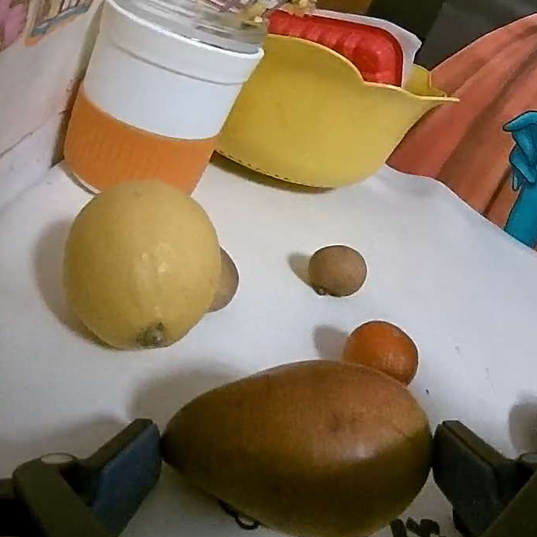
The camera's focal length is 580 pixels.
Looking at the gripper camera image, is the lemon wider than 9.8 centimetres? no
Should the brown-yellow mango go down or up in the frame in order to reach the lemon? up
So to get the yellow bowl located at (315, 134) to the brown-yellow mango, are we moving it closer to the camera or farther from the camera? closer
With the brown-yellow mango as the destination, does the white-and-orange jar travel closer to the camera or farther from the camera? closer
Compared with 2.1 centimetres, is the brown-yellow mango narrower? no
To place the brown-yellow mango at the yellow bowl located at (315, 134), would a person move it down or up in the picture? up
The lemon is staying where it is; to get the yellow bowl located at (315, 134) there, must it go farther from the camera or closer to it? closer
